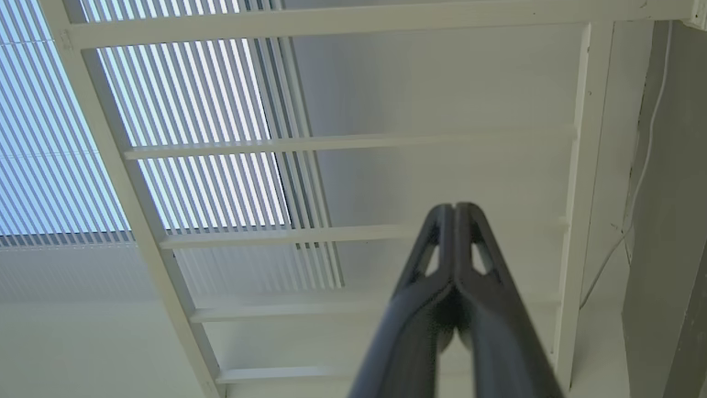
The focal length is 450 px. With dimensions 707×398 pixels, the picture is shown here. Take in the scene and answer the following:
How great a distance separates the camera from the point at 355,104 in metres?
1.039

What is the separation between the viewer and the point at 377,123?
3.454 ft

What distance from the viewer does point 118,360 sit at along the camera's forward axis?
1.326 metres

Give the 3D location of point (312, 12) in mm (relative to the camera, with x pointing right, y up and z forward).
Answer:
(-63, 293, 714)

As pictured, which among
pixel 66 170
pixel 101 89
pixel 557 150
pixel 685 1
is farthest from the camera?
pixel 66 170

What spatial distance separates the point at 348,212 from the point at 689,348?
0.809 metres

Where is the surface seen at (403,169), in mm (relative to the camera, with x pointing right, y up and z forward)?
(123, 73, 1099)

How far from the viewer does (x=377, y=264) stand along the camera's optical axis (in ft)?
3.996

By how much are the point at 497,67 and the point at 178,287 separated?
83.8 cm

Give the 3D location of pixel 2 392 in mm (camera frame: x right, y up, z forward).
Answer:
(-926, -514, 1359)

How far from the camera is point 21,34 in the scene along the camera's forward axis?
3.527 ft

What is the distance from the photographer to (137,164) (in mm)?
926

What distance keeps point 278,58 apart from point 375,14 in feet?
0.820

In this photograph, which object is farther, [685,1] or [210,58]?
[210,58]

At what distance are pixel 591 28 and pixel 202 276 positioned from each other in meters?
1.006

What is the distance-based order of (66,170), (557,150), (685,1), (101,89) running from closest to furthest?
1. (685,1)
2. (101,89)
3. (557,150)
4. (66,170)

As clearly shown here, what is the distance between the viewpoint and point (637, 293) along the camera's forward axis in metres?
0.919

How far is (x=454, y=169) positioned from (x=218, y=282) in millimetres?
637

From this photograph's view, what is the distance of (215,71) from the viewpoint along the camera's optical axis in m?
0.913

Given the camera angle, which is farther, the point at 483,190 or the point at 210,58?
the point at 483,190

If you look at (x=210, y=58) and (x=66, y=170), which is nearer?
(x=210, y=58)

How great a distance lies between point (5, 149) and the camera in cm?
124.3

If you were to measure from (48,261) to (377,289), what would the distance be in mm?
912
